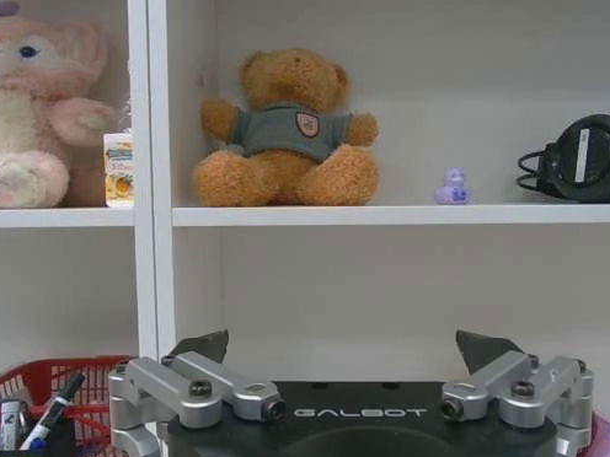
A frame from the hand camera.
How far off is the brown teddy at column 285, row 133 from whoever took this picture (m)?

Around 0.591 m

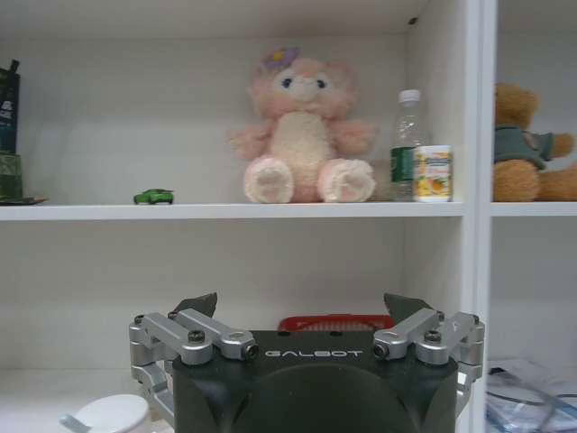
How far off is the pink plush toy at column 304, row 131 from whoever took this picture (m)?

Around 0.569 m

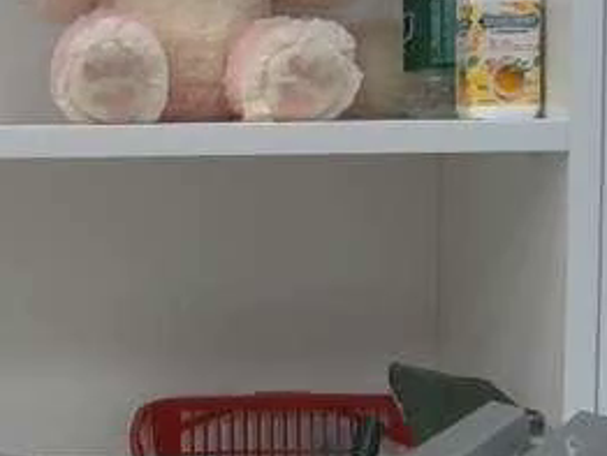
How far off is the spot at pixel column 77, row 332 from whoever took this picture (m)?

Around 0.755 m

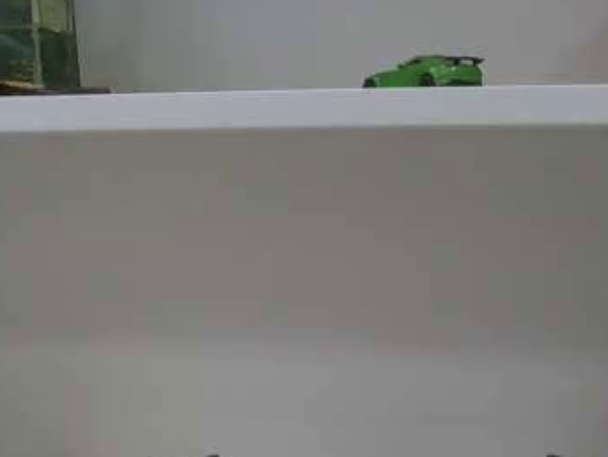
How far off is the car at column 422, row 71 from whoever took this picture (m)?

Around 0.422 m

